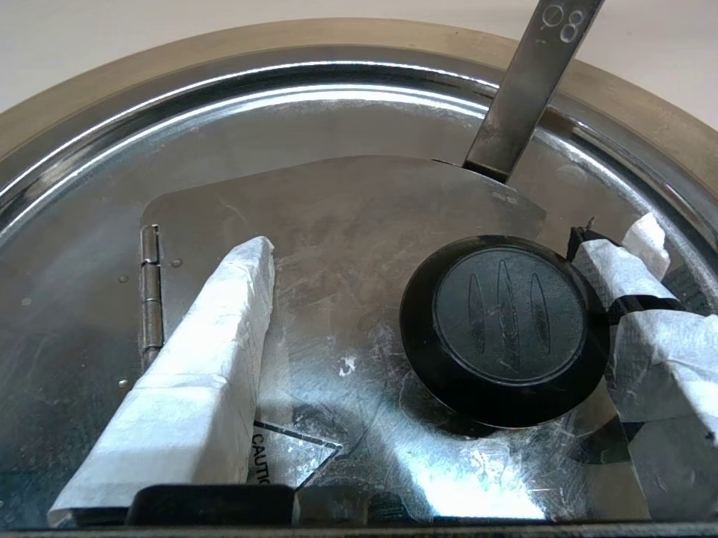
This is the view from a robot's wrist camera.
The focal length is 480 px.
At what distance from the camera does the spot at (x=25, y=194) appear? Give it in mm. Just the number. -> 148
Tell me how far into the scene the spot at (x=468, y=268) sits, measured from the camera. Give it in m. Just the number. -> 0.101
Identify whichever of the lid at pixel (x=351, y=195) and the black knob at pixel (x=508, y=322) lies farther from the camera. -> lid
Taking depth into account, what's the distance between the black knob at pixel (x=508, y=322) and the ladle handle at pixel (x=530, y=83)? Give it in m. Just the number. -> 0.075
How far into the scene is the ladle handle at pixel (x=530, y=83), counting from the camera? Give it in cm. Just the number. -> 13.3
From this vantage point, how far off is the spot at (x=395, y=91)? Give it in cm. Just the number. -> 17.3
